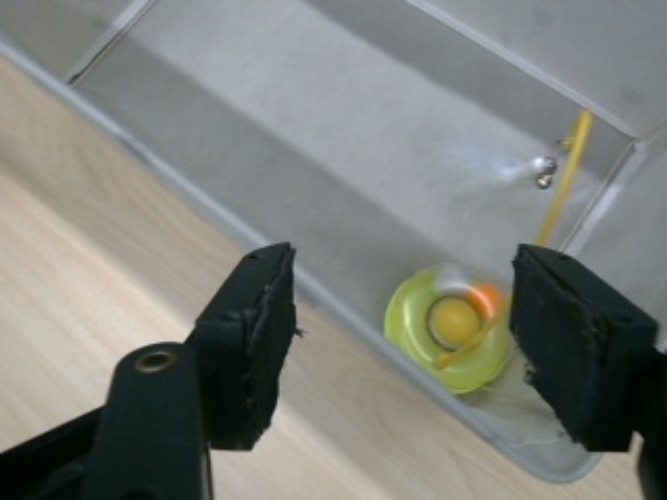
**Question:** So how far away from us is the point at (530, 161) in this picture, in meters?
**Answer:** The camera is 0.368 m from the point at (530, 161).

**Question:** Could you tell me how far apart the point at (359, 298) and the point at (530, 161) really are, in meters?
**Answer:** Best guess: 0.183 m.

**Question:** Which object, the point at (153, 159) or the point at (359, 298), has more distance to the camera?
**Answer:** The point at (359, 298) is the more distant one.

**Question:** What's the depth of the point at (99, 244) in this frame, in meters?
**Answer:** Close to 0.406 m.

